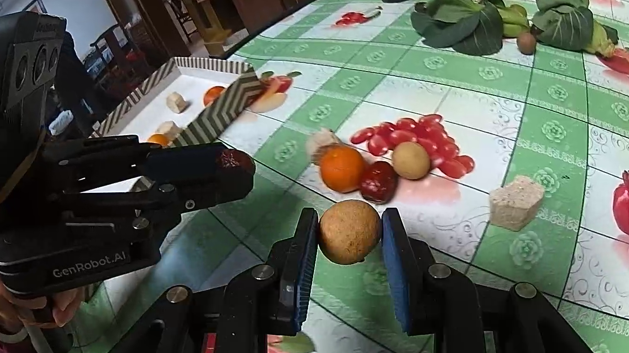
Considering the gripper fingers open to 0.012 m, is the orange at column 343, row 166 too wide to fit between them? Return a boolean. true
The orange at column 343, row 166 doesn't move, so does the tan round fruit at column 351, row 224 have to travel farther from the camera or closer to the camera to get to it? farther
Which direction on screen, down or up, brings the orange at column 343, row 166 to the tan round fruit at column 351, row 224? down
